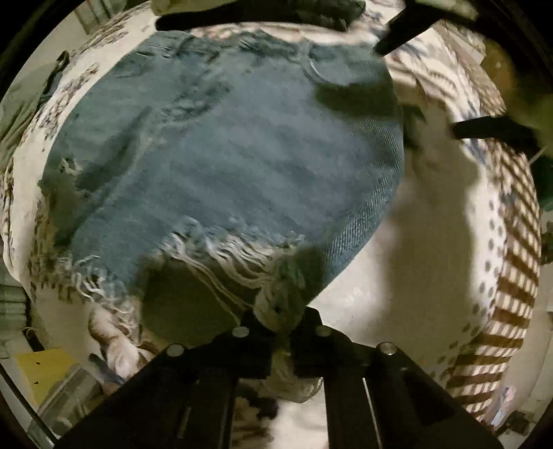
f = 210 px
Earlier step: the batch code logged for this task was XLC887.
Prompt: The floral bedspread at pixel (431, 214) from pixel (138, 272), distance, in inches? Reply in plain English.
Response: The straight-line distance between the floral bedspread at pixel (431, 214) and pixel (138, 272) is 9.0 in.

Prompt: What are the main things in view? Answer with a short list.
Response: Blue denim garment, patterned cloth, black gripper

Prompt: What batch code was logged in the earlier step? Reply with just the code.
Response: XLC887

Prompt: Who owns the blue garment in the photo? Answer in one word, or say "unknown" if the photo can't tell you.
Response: Unknown

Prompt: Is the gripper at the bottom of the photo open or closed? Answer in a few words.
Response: Closed on some fabric

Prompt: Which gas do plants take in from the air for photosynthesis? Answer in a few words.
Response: Carbon dioxide

